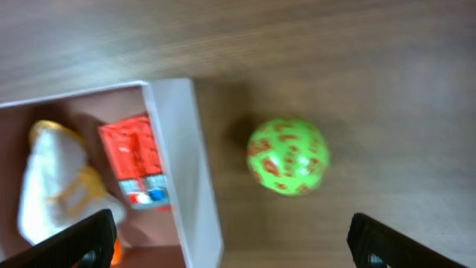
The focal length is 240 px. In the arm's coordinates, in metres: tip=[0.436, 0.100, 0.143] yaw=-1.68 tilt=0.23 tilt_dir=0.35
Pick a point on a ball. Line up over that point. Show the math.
Ball: at (288, 152)
Going straight down, the gripper lands at: (249, 148)
Offset right in the picture ≈ 0.029 m
Offset up in the picture ≈ 0.002 m
Picture right, in the arm's axes = (cos(yaw), sin(yaw)) = (cos(-1.68), sin(-1.68)) = (-0.109, -0.994)
Picture up, in the arm's axes = (-sin(yaw), cos(yaw)) = (0.994, -0.109)
Move = offset right × picture right + offset up × picture up = 0.029 × (-0.109, -0.994) + 0.002 × (0.994, -0.109) = (-0.001, -0.029) m
Target = tip + move = (0.436, 0.100) + (-0.001, -0.029) = (0.435, 0.071) m
Distance to move = √((-0.001)² + (-0.029)²) = 0.029 m
Lined up already (within 0.02 m)? 0.029 ≥ 0.02, so no
